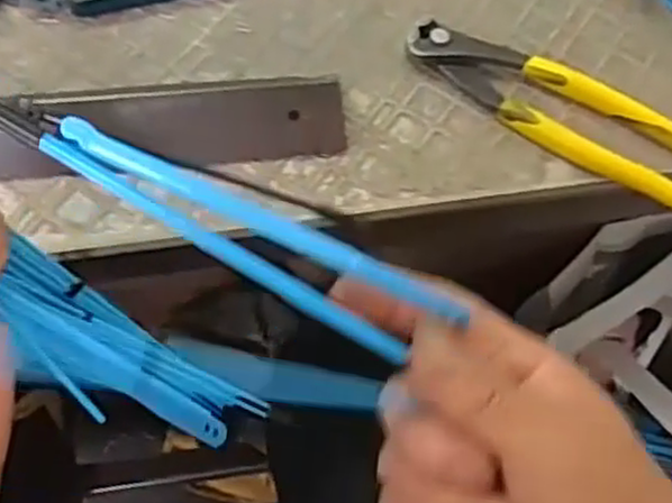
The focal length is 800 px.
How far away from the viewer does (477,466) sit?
0.811 ft

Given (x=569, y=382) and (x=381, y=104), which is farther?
(x=381, y=104)

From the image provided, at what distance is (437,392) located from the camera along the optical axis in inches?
9.85

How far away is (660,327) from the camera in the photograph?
812 millimetres

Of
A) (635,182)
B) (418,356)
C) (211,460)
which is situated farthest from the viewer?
(211,460)

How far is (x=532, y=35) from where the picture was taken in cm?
43.0

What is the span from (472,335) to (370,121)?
0.165 metres

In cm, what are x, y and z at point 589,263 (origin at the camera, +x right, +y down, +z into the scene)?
(22.9, 1.0, 72.6)

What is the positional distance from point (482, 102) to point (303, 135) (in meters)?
0.096

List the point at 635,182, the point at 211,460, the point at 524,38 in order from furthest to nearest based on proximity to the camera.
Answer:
the point at 211,460 > the point at 524,38 > the point at 635,182

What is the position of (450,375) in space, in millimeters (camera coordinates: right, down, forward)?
(35, 38, 250)

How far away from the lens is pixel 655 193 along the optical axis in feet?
1.255

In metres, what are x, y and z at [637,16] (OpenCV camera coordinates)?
(0.169, -0.132, 0.444)

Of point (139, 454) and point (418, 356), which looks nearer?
point (418, 356)

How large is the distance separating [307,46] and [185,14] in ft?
0.228

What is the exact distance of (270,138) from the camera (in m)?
0.387

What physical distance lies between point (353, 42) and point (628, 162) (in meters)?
0.154

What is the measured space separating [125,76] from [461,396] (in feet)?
0.834

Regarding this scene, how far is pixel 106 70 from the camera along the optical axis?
0.409m

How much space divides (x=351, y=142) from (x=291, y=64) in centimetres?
5.7

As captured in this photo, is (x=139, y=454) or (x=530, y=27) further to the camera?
(x=139, y=454)

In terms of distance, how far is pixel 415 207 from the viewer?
1.261ft

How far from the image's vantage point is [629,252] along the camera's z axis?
0.768 metres
